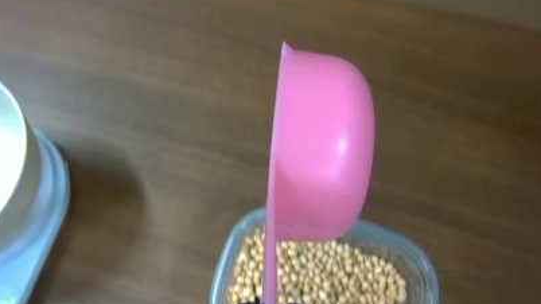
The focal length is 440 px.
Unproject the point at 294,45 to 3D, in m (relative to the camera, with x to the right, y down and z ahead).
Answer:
(0.026, -0.118, 0.485)

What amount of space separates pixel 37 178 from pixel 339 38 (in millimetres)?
334

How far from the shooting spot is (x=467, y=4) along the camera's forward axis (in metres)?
0.487

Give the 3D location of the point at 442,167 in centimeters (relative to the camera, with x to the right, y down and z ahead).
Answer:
(16.9, 1.5, 42.7)

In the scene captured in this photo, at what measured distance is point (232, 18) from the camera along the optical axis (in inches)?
19.72

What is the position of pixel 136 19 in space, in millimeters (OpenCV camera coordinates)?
(-152, -151, 501)

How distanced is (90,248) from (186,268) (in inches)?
3.58

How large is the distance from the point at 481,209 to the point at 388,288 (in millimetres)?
133

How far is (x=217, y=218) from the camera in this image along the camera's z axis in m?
0.407

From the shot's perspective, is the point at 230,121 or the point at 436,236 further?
the point at 230,121

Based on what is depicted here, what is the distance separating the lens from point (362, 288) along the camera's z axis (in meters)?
0.348

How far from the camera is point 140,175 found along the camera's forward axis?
42.5cm

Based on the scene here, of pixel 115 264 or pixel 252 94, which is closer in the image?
pixel 115 264

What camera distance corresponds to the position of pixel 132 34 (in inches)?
19.39

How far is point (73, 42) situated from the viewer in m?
0.489

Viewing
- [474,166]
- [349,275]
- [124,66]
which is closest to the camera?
[349,275]

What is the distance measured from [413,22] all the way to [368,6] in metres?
0.055

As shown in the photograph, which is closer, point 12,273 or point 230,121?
point 12,273

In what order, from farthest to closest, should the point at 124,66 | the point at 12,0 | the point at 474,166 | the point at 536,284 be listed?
the point at 12,0
the point at 124,66
the point at 474,166
the point at 536,284

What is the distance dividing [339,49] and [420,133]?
128mm

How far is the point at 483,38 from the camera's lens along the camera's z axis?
1.602ft

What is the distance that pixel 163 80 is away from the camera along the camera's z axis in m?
0.469

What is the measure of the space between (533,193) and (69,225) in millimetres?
442
